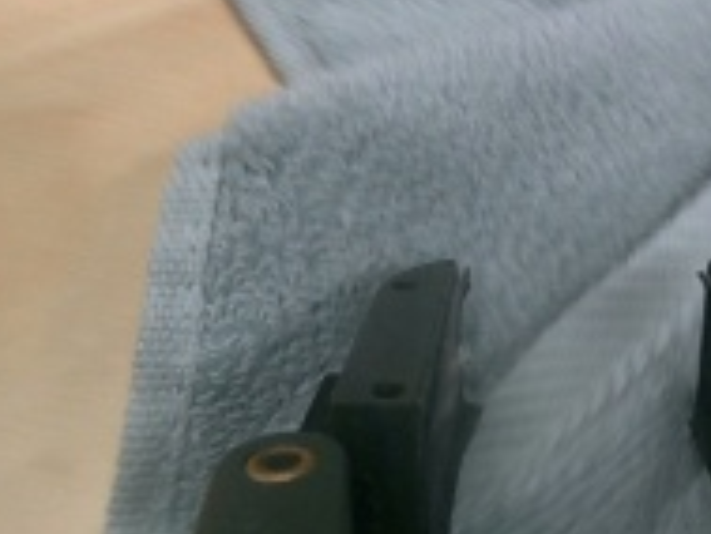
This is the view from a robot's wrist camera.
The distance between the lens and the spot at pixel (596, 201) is 128 mm.
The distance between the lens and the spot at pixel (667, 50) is 147 mm.
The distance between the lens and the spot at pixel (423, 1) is 148 mm.
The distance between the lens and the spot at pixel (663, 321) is 105 mm.
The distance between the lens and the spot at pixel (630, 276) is 117 mm.
